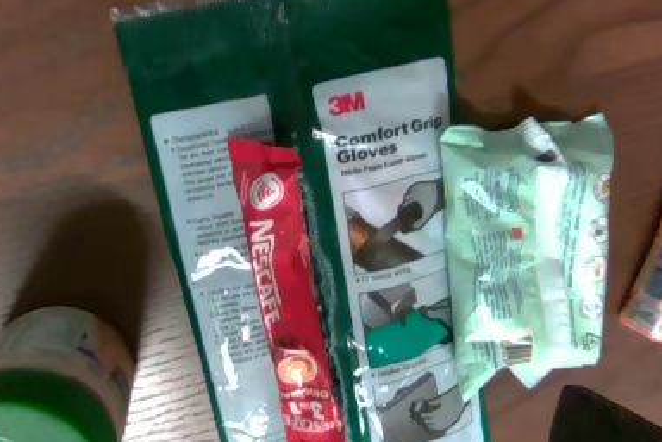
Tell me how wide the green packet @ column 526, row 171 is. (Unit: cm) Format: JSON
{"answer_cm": 7.1}
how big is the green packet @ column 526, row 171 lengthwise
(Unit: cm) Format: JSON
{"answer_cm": 11.7}
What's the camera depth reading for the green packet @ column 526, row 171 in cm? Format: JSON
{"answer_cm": 23.9}
